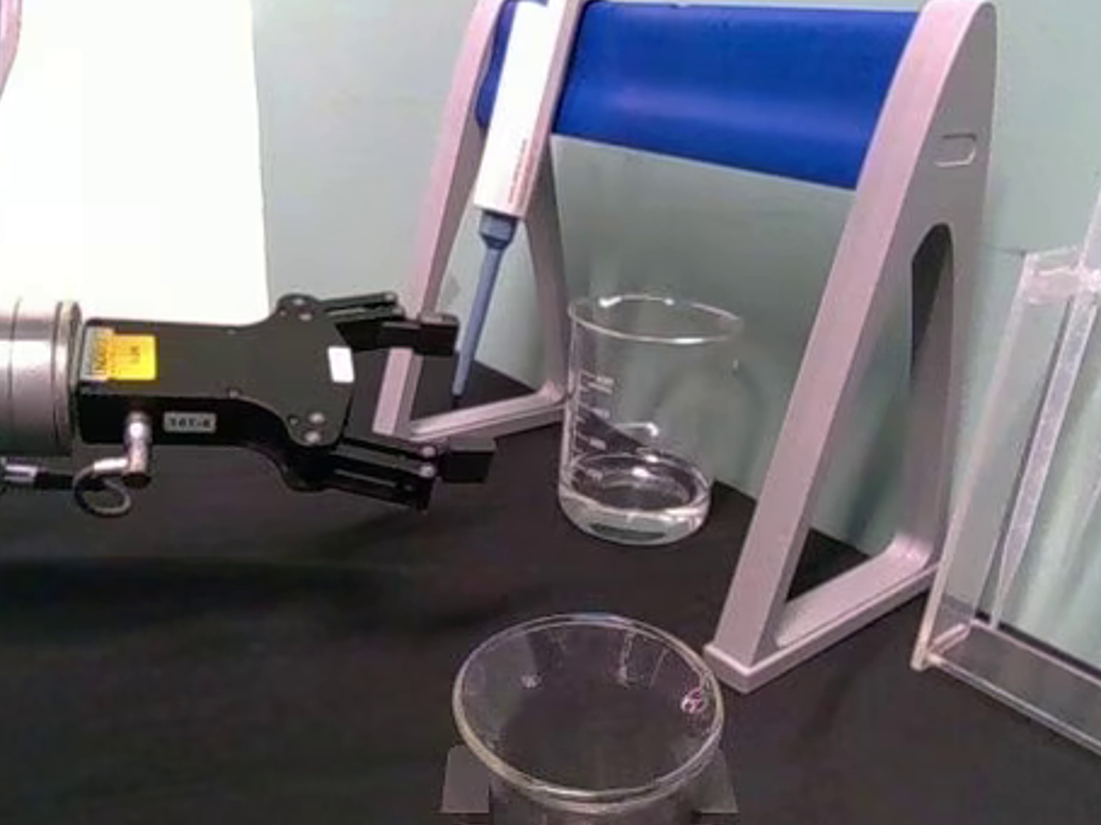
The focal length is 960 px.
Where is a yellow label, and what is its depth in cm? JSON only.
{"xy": [119, 356], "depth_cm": 33.7}
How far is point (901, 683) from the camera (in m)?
0.417
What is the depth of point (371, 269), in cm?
88.6
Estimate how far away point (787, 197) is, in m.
0.522
